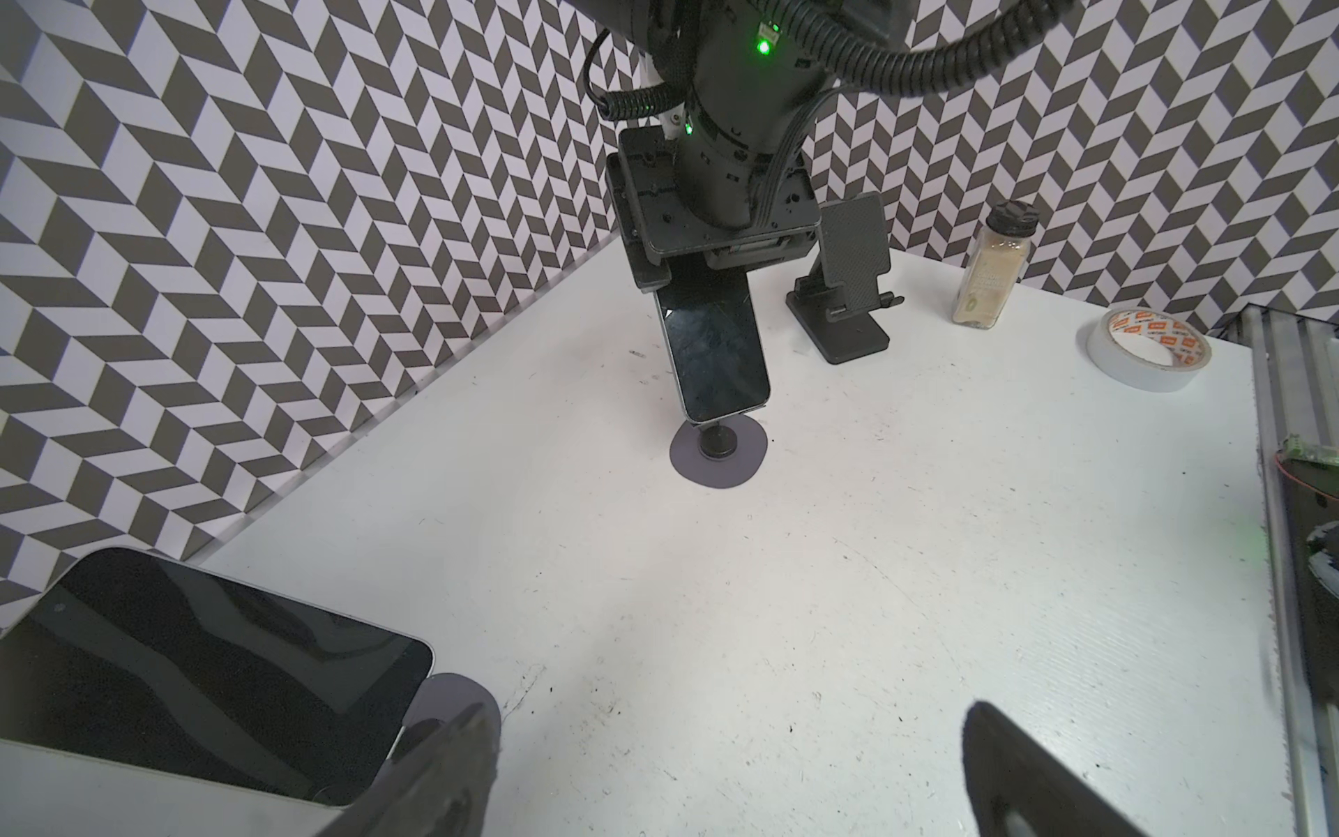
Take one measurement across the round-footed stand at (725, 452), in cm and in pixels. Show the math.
Real size ~ 8.4 cm
Edge pixels: (671, 459), (766, 447)
Size in pixels = sqrt((766 - 671)**2 + (459 - 447)**2) = 96 px
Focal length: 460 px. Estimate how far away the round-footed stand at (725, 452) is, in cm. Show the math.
Distance = focal length * real size / size in pixels = 460 * 8.4 / 96 = 40.2 cm
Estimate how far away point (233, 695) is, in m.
0.207
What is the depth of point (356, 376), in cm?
45.0
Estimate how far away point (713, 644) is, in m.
0.316
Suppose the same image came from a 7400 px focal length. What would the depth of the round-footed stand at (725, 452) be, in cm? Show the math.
Distance = focal length * real size / size in pixels = 7400 * 8.4 / 96 = 647.5 cm
